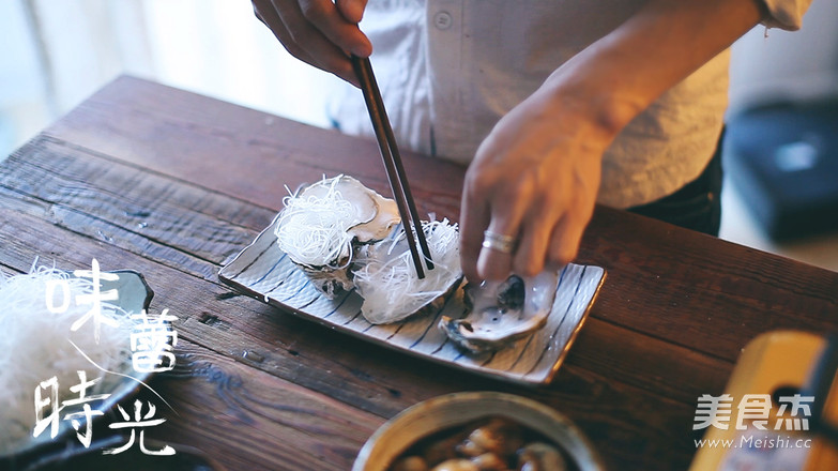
Input: How far does the oyster in shell at pixel (333, 228) lie from the point of view of this shot (centimeters)? Roughly is fine. Don't use digits.
Output: Eighty-seven centimetres
Input: How far does the point at (500, 199) lie from the point of view of this shot (centimeters)? Roughly is fine. Don't use digits.
Output: Seventy-four centimetres
Input: How far does the pair of chopsticks at pixel (393, 164) lie from the point of view of this shot (centimeters)? Roughly is fine. Don't use digits.
Output: Eighty-four centimetres
Input: How far does the rectangular plate at pixel (417, 332) lie from the point of view of this shot (centimeters)? Roughly is fine. Don't use digits.
Output: Eighty-three centimetres
Input: How far does the point at (629, 377) lie from the point of view of this shot (centimeters)? Roughly is fine. Don't use digits.
Output: Eighty centimetres
